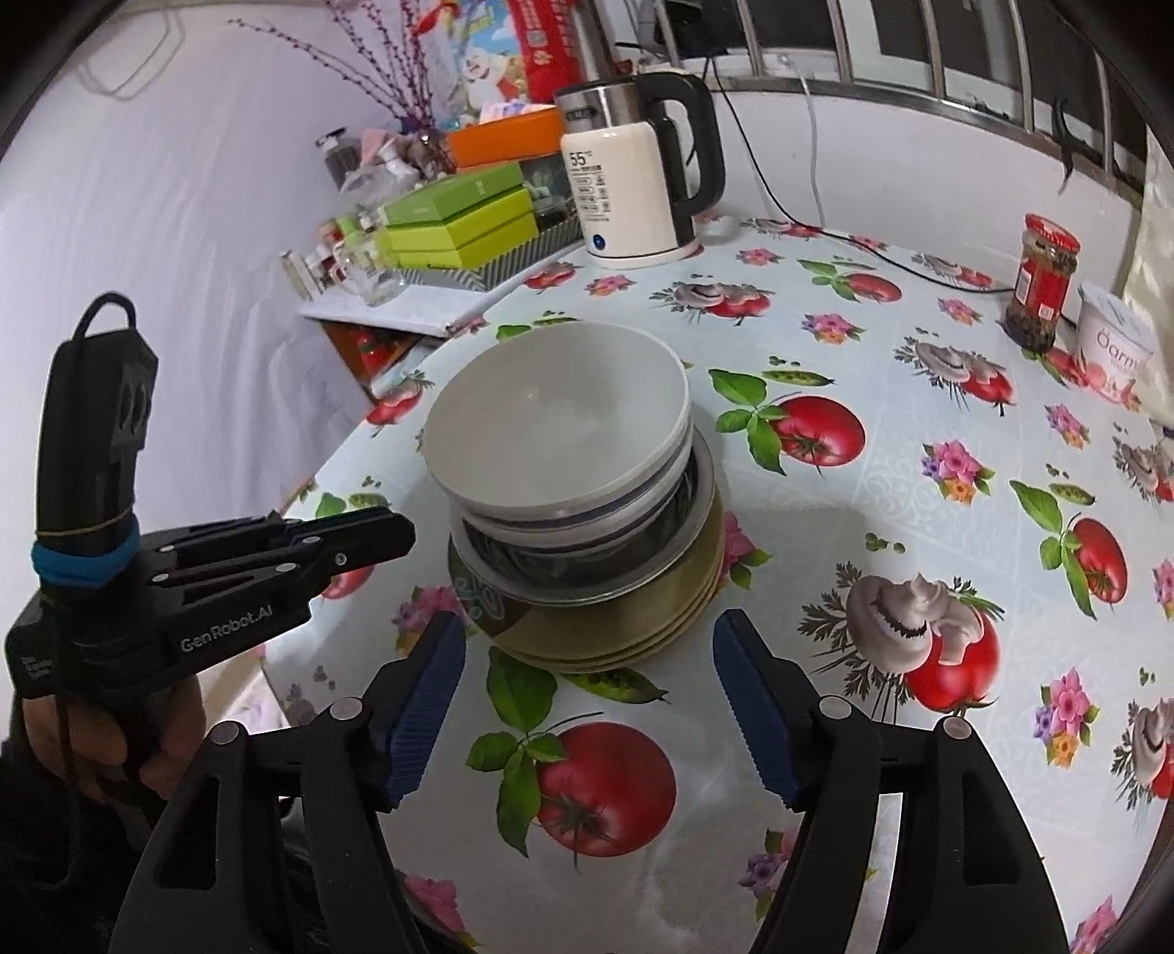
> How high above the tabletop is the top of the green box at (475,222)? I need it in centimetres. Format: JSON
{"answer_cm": 10.2}
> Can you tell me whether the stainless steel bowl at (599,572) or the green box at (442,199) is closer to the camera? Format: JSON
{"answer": "stainless steel bowl"}
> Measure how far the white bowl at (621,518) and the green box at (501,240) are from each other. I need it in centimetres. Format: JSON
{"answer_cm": 56.4}
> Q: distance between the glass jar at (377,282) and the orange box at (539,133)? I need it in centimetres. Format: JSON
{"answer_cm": 37.5}
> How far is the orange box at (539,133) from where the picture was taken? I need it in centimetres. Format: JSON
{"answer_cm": 51.6}
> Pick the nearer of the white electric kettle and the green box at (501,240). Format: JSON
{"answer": "white electric kettle"}
